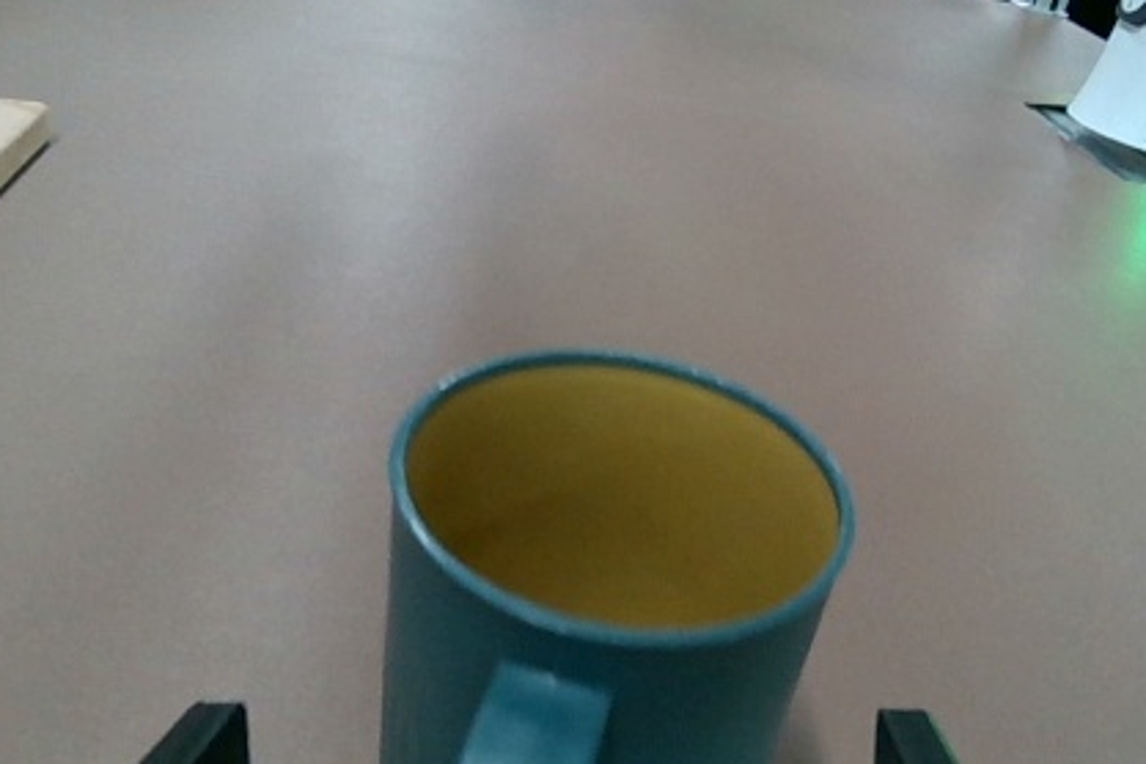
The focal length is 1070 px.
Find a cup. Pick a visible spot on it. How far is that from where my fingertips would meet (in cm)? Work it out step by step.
Where the fingertips would meet: at (565, 727), depth ≈ 16.4 cm
Cup: at (619, 531), depth ≈ 23.1 cm
Forward = object depth - fingertip depth = 23.1 - 16.4 = 6.7 cm
Right of the fingertips ≈ 0.8 cm
Down from the fingertips ≈ -1.7 cm
Distance = √(forward² + right² + down²) = √(6.7² + 0.8² + (-1.7)²) = 7.0 cm
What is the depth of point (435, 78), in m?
0.697
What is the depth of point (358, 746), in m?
0.235
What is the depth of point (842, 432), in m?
0.390
